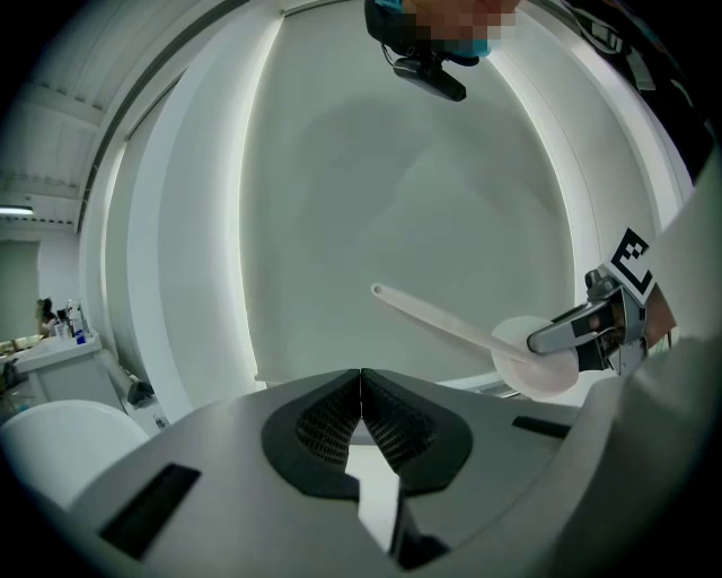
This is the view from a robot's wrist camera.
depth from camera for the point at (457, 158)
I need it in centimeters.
Somewhere near 25.7 centimeters.

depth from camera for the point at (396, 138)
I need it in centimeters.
Somewhere near 26.8 centimeters.

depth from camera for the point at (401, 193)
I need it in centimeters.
Somewhere near 28.0 centimeters.

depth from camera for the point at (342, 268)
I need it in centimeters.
Somewhere near 30.7 centimeters.

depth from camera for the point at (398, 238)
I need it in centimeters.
Somewhere near 28.9 centimeters.

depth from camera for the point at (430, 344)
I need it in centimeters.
Somewhere near 30.0 centimeters.

